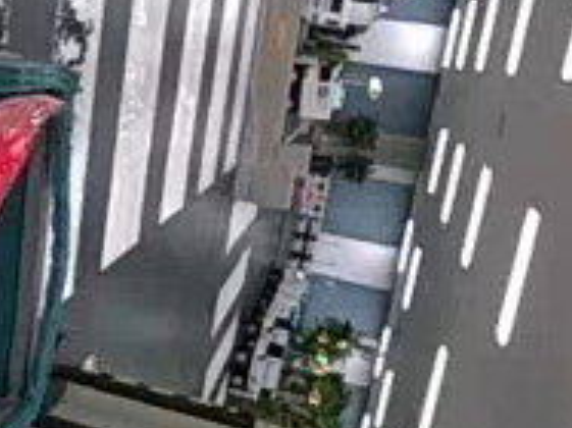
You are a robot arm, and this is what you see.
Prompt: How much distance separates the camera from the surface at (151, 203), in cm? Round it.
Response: 373 cm

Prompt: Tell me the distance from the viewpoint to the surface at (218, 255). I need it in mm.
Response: 6445 mm

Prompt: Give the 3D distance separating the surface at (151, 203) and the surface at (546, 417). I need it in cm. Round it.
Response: 320 cm

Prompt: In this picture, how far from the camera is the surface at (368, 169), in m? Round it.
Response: 13.88 m

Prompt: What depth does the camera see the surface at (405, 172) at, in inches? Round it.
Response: 562 in

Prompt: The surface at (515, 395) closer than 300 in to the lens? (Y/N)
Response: Y

